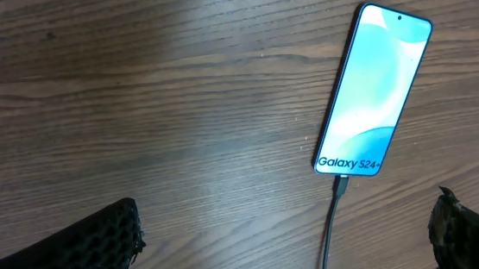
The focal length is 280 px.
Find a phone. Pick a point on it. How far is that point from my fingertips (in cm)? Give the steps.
Where the fingertips would meet: at (273, 213), depth ≈ 9.5 cm
Phone: at (390, 34), depth ≈ 23.6 cm
Ahead = object depth - fingertip depth = 23.6 - 9.5 = 14.1 cm
Right of the fingertips ≈ 9.7 cm
Down from the fingertips ≈ -10.1 cm
Total distance = sqrt(ahead^2 + right^2 + down^2) = sqrt(14.1^2 + 9.7^2 + (-10.1)^2) = 19.9 cm
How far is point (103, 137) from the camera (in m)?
0.211
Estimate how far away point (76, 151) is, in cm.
20.8
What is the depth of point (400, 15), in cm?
23.2
